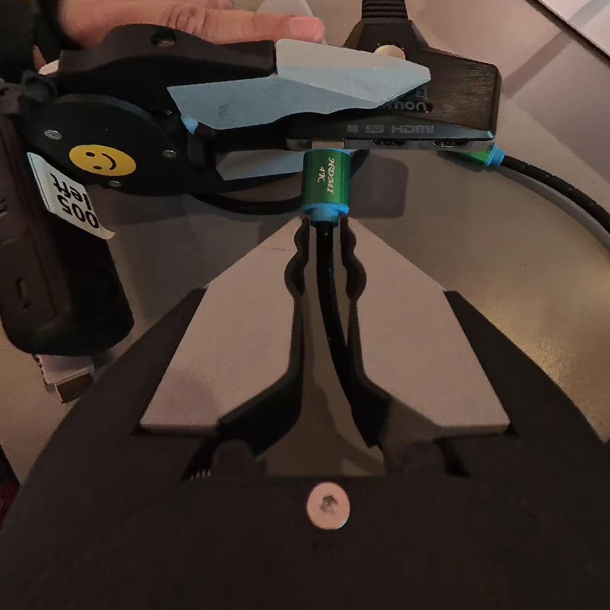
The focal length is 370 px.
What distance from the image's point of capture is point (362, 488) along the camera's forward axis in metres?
0.056

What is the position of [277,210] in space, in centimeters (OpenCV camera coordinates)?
(-1.6, -5.8, 21.1)

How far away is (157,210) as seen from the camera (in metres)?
0.217

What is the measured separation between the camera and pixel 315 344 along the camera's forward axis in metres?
0.193

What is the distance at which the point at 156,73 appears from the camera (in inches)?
4.64

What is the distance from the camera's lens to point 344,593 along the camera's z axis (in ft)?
0.155

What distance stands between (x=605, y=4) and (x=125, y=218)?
1.245ft

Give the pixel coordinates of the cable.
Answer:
(327, 290)

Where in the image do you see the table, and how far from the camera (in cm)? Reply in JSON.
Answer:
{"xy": [504, 267], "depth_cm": 19.6}

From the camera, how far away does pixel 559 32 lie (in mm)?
236

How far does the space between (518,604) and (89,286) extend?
5.83 inches

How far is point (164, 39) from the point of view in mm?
115

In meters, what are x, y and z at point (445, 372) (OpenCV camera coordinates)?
(0.028, 0.013, 0.075)

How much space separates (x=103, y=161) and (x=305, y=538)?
16.9 cm

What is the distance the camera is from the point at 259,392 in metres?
0.073

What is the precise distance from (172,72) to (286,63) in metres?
0.039
